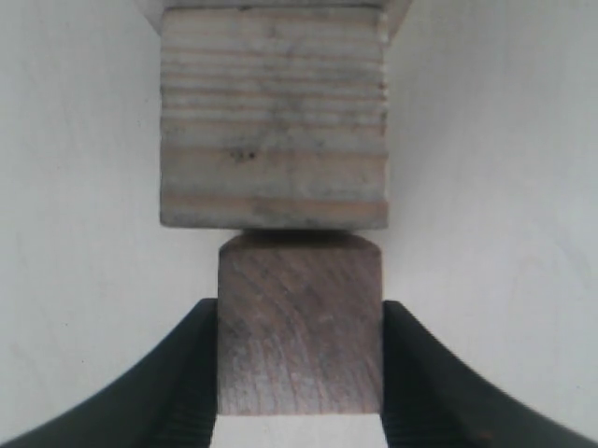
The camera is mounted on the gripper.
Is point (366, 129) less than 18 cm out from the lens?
yes

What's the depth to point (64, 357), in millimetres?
The estimated depth of point (64, 357) from the camera is 150 mm.

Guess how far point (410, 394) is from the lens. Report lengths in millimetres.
From the viewpoint of this photo, point (410, 394) is 89 mm away.

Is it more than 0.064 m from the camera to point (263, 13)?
yes

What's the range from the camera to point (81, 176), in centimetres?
The distance from the camera to point (81, 176) is 15 cm.

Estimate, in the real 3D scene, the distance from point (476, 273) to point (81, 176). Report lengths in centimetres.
The estimated distance from point (81, 176) to point (476, 273) is 13 cm.

